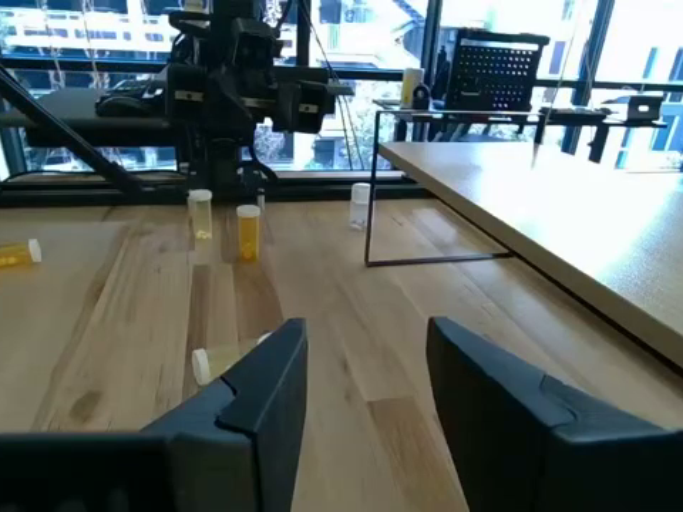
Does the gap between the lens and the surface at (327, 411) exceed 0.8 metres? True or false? False
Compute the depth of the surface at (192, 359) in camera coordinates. Approximately 37.1 centimetres
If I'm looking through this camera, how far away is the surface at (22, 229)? Approximately 57.8 centimetres
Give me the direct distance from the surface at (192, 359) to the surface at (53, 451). Approximately 35.8 centimetres
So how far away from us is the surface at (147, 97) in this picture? Approximately 105.8 centimetres
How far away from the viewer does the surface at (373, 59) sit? Approximately 350.5 centimetres
